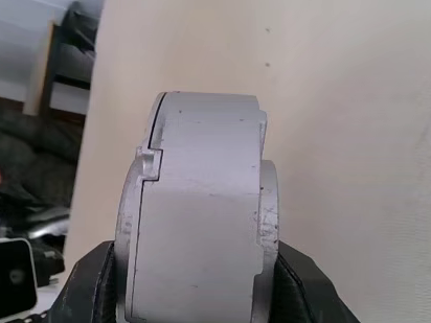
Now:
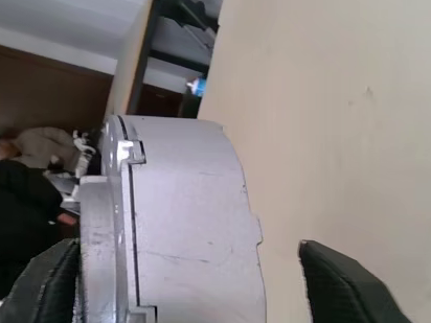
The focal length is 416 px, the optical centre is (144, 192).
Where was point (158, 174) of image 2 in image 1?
moved
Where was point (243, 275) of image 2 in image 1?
moved
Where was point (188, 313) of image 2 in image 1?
moved
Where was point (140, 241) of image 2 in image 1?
moved
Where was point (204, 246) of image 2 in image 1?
moved
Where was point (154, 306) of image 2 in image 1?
moved
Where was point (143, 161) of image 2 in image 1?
moved
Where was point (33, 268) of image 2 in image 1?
on the gripper
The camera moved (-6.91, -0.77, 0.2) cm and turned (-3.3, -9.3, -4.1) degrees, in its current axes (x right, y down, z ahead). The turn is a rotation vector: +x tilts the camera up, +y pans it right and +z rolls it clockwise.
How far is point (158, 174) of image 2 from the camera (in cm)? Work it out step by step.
In image 1: it moved, so can't triangulate
Depth ~ 9.3 cm
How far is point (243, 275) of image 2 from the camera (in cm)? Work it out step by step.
In image 1: it moved, so can't triangulate
Depth ~ 8.7 cm
